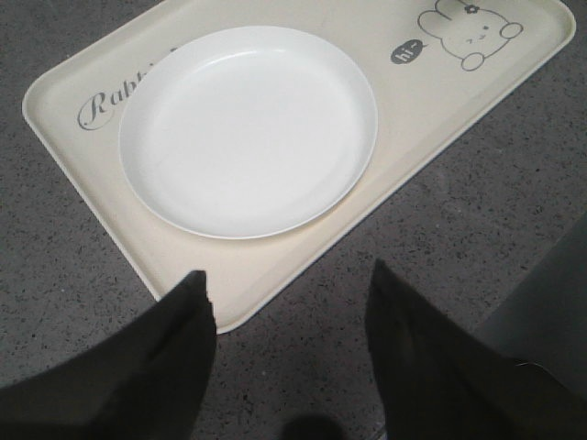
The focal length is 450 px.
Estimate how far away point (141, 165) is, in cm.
32.5
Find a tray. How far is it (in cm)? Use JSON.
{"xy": [438, 61], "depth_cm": 35.4}
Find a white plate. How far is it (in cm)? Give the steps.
Location: (249, 128)
Edge pixels: (120, 132), (375, 132)
Size in pixels = 375 - 120 = 255 px
Actual size ~ 18.3 cm
Depth = focal length * actual size / size in pixels = 450 * 18.3 / 255 = 32.3 cm
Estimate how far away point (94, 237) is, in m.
0.31
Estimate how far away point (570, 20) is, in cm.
35.4
